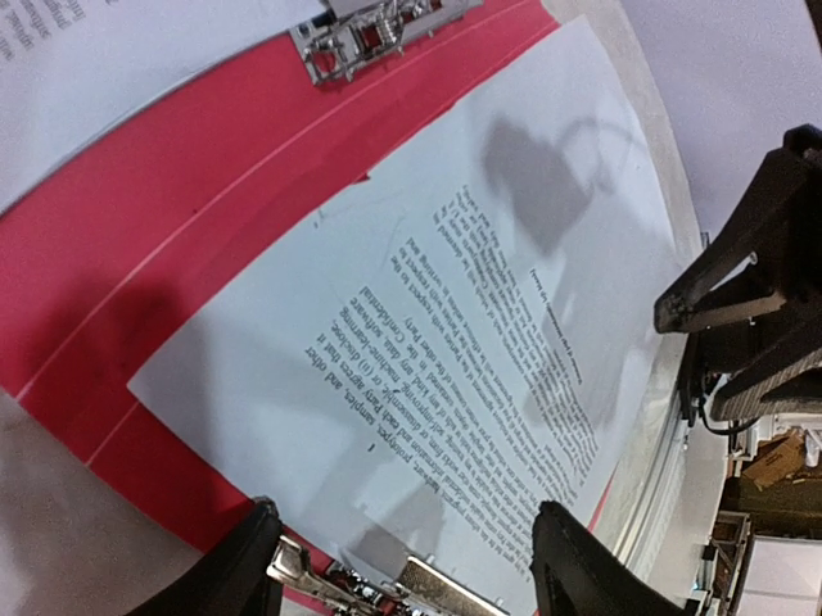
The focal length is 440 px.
[request] To get my fingers lined up with the red cover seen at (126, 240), which way and how far do I move sideways? Report lengths in centimeters.
[reply] Left 6.1 centimetres.
[request] In gripper-forward terms, how far away is the sheet seen at (424, 368) from the tips? Report lengths in centimeters.
[reply] 4.3 centimetres.
[request] Is the metal clip seen at (357, 32) positioned less than 30 centimetres from the arm's fingertips? Answer yes or no.
[reply] Yes.
[request] What forward advance puts the fingertips level with the red cover? Report lengths in centimeters.
[reply] 1.6 centimetres.
[request] For alignment with the sheet seen at (424, 368), what lateral step should the arm take? Report lengths in centimeters.
[reply] Right 0.4 centimetres.
[request] In the gripper's frame of reference, is the sheet seen at (424, 368) up or down from the jaws' axis, and how much? Report lengths in centimeters.
[reply] Up 1.7 centimetres.
